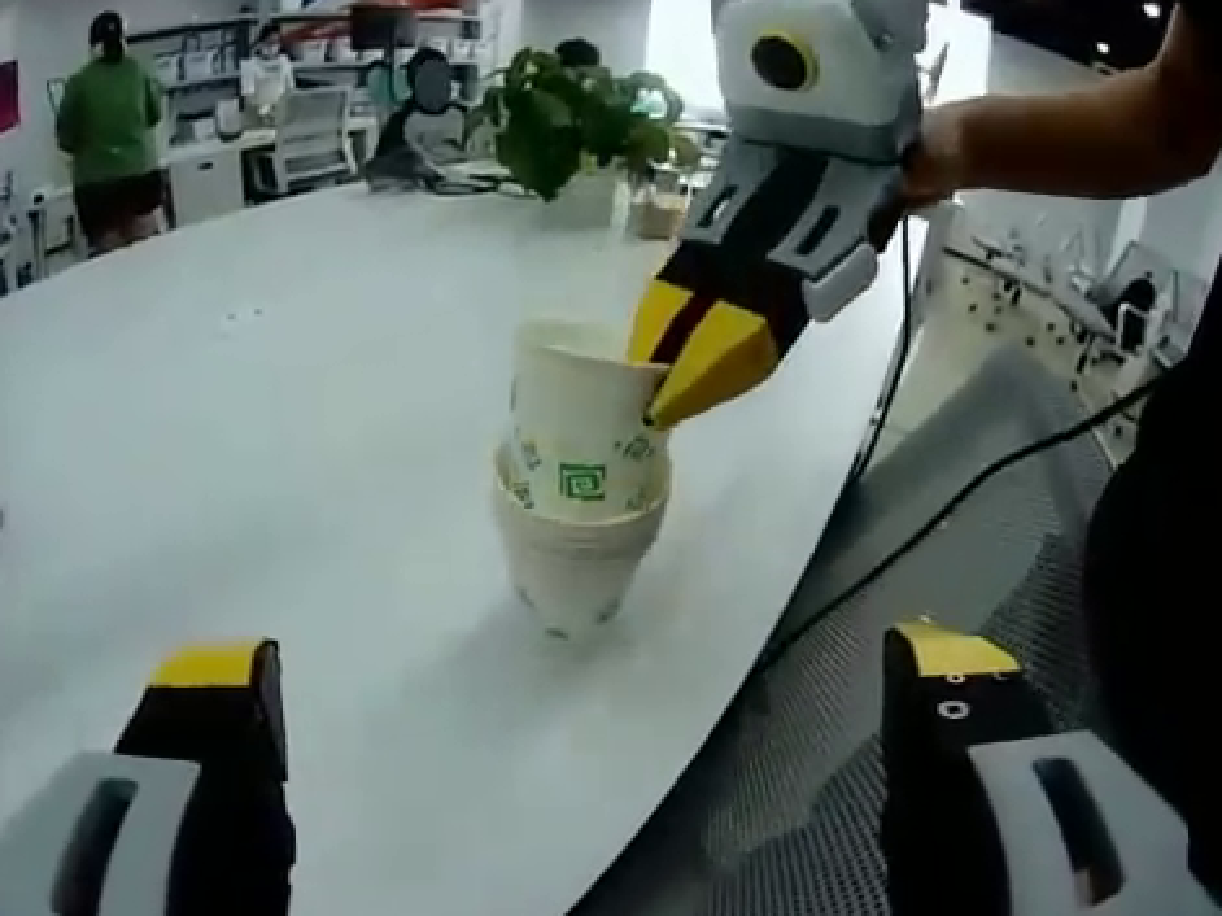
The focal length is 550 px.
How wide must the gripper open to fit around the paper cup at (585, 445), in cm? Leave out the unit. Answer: 4.8
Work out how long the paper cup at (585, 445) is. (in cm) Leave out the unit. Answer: 8.0
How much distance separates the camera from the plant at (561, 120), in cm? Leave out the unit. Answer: 76.2
